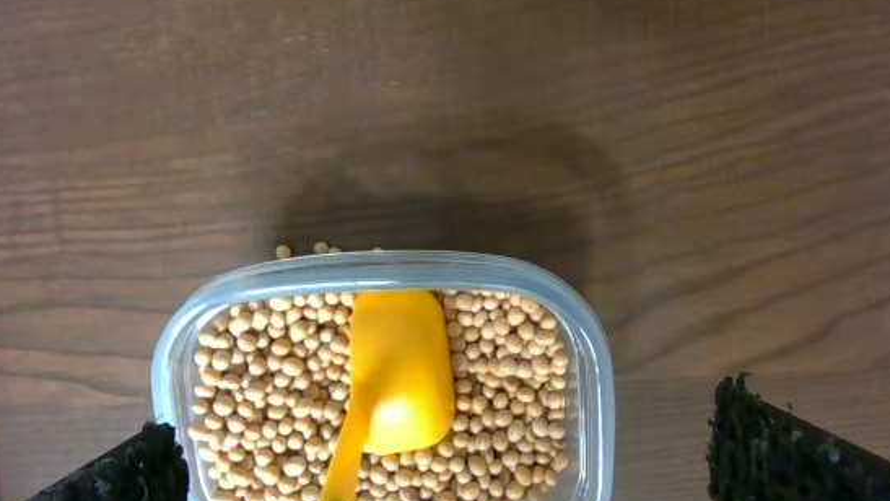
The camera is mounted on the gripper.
Question: lateral offset of the scoop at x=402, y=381 from the gripper fingers? [centimetres] Return JSON. Use signs: + is right.
Answer: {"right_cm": -0.9}

Question: Distance from the jaw tips to the scoop along the approach axis? [centimetres] Return JSON.
Answer: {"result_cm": 7.5}

